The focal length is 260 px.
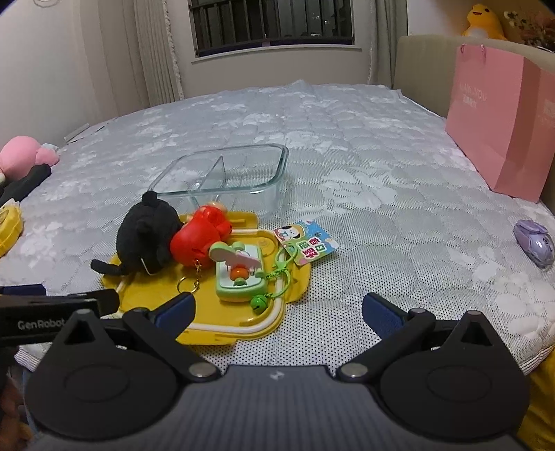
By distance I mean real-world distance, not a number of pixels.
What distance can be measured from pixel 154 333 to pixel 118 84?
2.262m

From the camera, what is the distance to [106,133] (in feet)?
3.258

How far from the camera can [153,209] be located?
25.8 centimetres

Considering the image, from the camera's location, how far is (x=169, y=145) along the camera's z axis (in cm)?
62.4

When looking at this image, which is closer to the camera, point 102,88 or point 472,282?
point 472,282

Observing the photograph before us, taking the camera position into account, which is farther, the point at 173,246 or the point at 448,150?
the point at 448,150

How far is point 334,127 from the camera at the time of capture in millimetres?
601

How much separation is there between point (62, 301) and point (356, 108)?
2.786 feet

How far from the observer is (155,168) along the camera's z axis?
1.706 ft

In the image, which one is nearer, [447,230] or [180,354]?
[180,354]

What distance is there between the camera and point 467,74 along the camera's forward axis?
371 mm

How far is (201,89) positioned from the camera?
1.972 meters

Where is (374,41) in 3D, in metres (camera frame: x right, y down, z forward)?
(0.760, -1.493, 1.489)

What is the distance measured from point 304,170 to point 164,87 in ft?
7.080

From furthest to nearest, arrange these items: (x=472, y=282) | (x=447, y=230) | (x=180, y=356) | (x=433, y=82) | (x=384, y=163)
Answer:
(x=433, y=82) → (x=384, y=163) → (x=447, y=230) → (x=472, y=282) → (x=180, y=356)

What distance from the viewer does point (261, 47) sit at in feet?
5.771

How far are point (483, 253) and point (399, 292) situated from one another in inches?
5.57

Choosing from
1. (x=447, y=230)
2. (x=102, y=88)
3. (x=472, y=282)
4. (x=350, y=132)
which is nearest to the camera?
(x=472, y=282)

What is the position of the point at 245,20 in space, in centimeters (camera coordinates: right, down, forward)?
(-26.7, -182.8, 164.4)

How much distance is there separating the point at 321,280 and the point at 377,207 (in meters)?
0.149

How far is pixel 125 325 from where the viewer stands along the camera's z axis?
7.4 centimetres

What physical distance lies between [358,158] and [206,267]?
13.63 inches

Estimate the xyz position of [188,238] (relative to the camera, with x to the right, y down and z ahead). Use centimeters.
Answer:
(-8.5, 0.5, 24.0)
